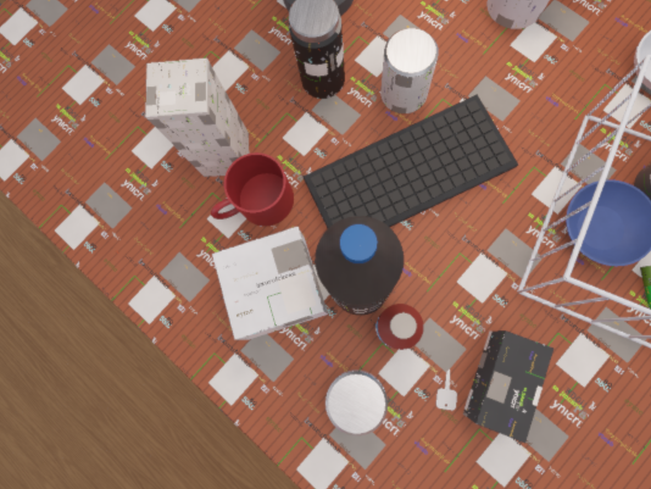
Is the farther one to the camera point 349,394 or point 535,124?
point 535,124

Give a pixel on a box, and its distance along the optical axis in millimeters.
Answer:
[508, 384], 550 millimeters

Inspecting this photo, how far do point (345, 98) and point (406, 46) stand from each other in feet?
0.46

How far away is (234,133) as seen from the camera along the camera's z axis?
0.64m

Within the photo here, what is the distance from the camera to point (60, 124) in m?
0.76

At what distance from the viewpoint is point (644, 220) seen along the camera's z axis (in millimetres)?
631

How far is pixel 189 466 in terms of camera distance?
4.639 feet

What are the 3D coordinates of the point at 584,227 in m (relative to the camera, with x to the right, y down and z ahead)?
(0.294, -0.019, 0.502)

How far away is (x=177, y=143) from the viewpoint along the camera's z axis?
23.55 inches

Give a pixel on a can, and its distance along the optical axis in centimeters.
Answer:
(356, 403), 59.7 centimeters

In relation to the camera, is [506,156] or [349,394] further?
[506,156]

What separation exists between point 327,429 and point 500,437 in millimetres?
241

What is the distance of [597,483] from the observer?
1.916ft

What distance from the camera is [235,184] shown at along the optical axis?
67.5 centimetres

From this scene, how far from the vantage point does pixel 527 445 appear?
60.1 centimetres

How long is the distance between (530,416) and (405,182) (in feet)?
1.18

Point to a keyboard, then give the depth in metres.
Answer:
(413, 167), 0.681 metres

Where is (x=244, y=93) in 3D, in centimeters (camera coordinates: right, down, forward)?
(-13.4, -24.9, 74.5)

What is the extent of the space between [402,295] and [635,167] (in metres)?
0.40
